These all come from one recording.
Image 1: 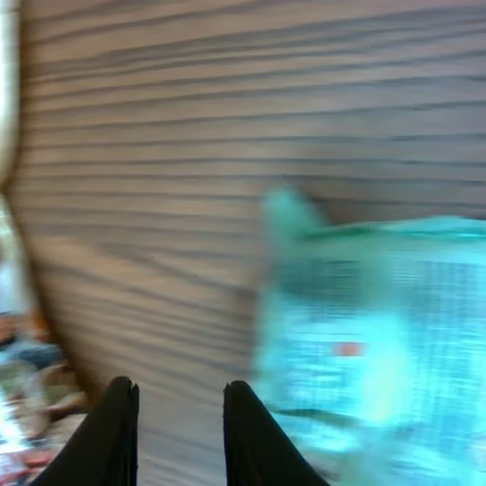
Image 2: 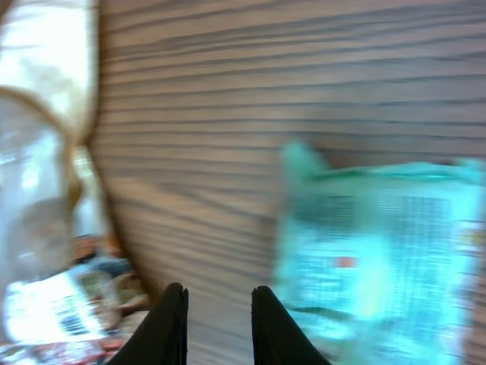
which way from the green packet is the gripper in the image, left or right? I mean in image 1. left
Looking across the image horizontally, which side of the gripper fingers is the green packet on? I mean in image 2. right
